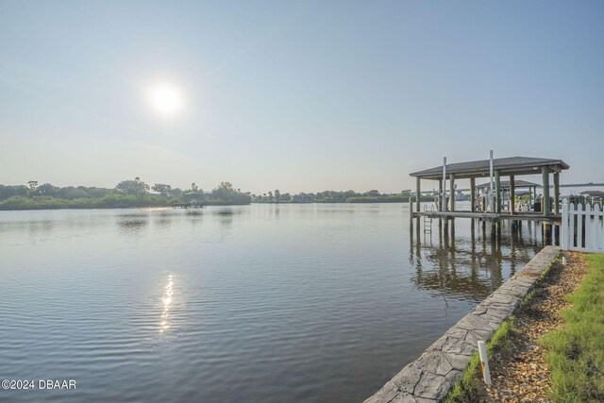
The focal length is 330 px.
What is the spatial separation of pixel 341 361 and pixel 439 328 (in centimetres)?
263

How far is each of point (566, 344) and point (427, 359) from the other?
1.86 meters

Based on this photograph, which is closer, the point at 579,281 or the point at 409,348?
the point at 409,348

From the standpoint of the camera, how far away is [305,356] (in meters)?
6.00

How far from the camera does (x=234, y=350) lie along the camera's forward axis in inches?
249

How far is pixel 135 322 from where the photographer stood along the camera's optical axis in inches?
313

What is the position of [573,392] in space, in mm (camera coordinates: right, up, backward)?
(2818, -1980, -3381)

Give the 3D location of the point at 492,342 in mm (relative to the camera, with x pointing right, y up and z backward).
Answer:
(2659, -1966, -4551)

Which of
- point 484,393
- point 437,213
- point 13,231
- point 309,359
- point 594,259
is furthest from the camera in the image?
point 13,231

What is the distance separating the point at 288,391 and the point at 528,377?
3.16 metres

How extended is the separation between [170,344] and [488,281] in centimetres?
1017

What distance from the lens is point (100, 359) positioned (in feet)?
20.0

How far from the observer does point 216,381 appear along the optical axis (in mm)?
5254

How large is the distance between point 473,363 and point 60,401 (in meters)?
5.86

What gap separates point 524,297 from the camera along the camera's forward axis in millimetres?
6570

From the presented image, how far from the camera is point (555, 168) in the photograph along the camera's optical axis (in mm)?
19391

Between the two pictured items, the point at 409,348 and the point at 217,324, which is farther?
the point at 217,324

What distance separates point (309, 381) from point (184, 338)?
3.19m

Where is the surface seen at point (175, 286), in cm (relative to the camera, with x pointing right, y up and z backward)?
(-444, -297, -1138)

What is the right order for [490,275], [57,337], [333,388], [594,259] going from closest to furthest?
[333,388], [57,337], [594,259], [490,275]

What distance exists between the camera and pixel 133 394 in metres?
4.96

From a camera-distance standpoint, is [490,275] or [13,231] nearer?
[490,275]

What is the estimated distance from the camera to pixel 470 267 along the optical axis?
13.6m
